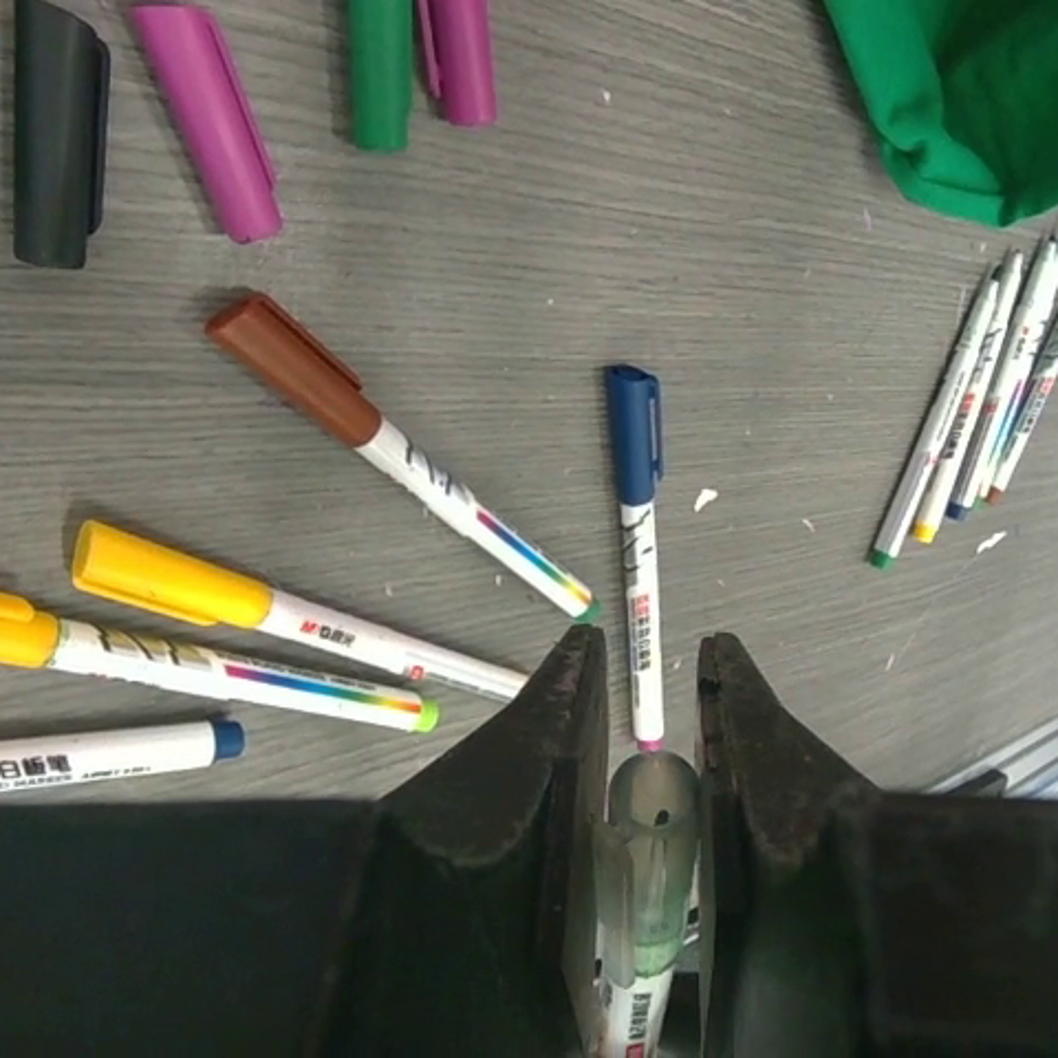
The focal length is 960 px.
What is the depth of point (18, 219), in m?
0.159
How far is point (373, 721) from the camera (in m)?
0.246
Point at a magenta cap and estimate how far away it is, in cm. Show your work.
Position in the image: (214, 104)
Edges: (180, 132), (249, 103)
Size in pixels = √((249 - 180)² + (132 - 103)²) = 75 px
Actual size ≈ 1.3 cm
Distance from the camera = focal length · actual size / size in pixels = 960 · 1.3 / 75 = 16.6 cm
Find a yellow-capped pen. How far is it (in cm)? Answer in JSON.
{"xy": [142, 574], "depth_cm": 19.0}
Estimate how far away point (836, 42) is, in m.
0.287
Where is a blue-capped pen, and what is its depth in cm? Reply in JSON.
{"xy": [629, 384], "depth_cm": 26.5}
